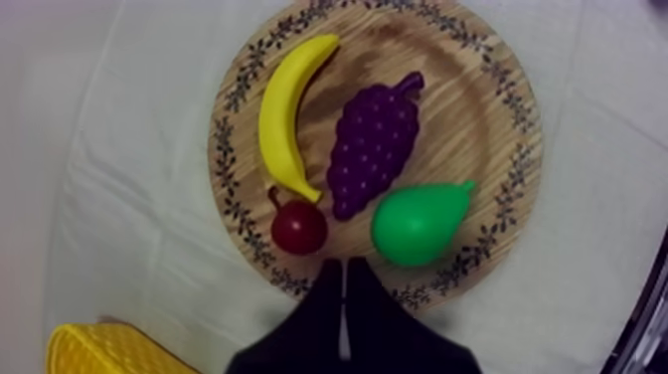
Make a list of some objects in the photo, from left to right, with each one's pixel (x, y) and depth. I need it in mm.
yellow toy banana: [281, 157], 344 mm
red toy cherry: [299, 228], 329 mm
purple toy grapes: [377, 130], 302 mm
green toy pear: [414, 226], 291 mm
round wooden plate: [479, 115], 329 mm

